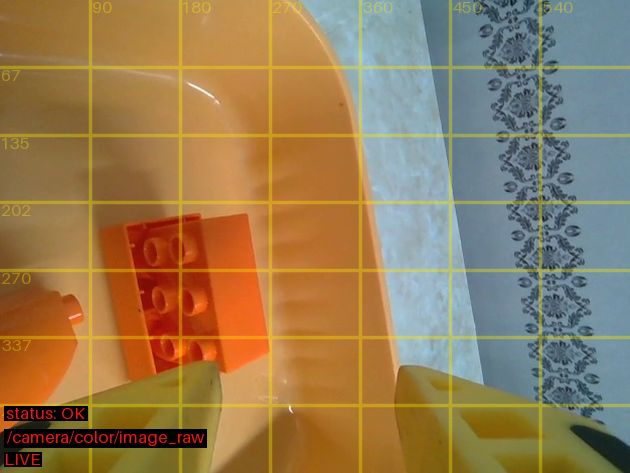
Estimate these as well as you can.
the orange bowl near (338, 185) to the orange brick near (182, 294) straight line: 3.4 inches.
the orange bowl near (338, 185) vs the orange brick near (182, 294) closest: The orange brick.
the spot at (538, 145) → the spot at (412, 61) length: 7.0 inches.
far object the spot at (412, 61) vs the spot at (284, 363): The spot at (412, 61).
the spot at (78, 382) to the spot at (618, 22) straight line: 20.0 inches.
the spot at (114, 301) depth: 5.6 inches.
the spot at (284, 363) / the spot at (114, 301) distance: 3.8 inches.
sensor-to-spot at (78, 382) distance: 5.2 inches.
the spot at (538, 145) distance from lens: 17.2 inches.
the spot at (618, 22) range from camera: 14.9 inches.
